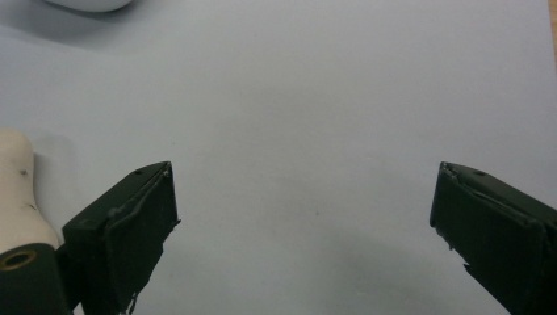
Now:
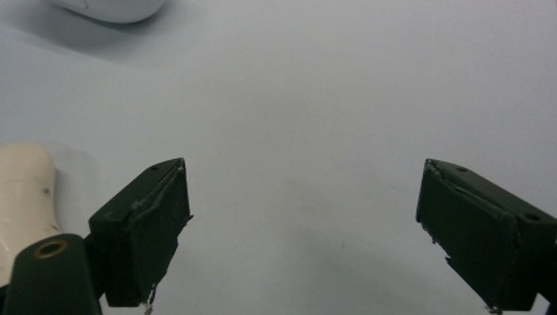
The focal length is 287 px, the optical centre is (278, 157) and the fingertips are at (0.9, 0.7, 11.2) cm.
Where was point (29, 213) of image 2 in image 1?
[3, 191]
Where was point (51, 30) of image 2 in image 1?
[32, 23]
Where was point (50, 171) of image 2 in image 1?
[28, 154]
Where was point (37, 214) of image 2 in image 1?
[13, 193]
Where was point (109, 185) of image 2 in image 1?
[89, 167]
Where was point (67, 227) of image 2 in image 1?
[48, 208]
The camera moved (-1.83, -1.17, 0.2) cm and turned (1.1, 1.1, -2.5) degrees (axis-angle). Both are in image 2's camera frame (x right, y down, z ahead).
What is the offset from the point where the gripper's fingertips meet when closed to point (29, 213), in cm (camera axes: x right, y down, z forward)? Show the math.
Same point in image 1: (3, 191)
Lens distortion: small
With the camera's turn undone = (3, 191) rotated by (-1.1, -1.1, 2.5) degrees = (-10, 185)
Disparity in x = -10 - 29 = -39 px
Pixels from centre = -10 - 278 = -288 px
Depth = (focal length × move right - pixels from centre × move ahead) / disparity = (287 × (-1.83) - (-288) × 0.2) / (-39) = (-525.21 - (-57.6)) / (-39) = -467.61 / (-39) = 12.0 cm
Right of the camera = (x - centre x) × depth / focal length = (29 - 278) × 12.0 / 287 = -10.4 cm
Down from the camera = (y - centre y) × depth / focal length = (213 - 157) × 12.0 / 287 = 2.3 cm
Offset = (right, down, depth) - fingertips = (-10.4, 2.3, 12.0) - (0.9, 0.7, 11.2) = (-11.3, 1.6, 0.8) cm
Between the fingers? no
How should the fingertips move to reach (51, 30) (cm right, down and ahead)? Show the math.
Same point in image 1: (32, 23)
Lens distortion: small
With the camera's turn undone = (32, 23) rotated by (-1.1, -1.1, 2.5) degrees = (31, 17)
Disparity in x = 31 - 51 = -20 px
Pixels from centre = 31 - 278 = -247 px
Depth = (focal length × move right - pixels from centre × move ahead) / disparity = (287 × (-1.83) - (-247) × 0.2) / (-20) = (-525.21 - (-49.4)) / (-20) = -475.81 / (-20) = 23.8 cm
Right of the camera ≈ -19.0 cm
Down from the camera ≈ -10.6 cm
Offset = (right, down, depth) - fingertips = (-19.0, -10.6, 23.8) - (0.9, 0.7, 11.2) = (-19.9, -11.3, 12.6) cm
Between the fingers? no
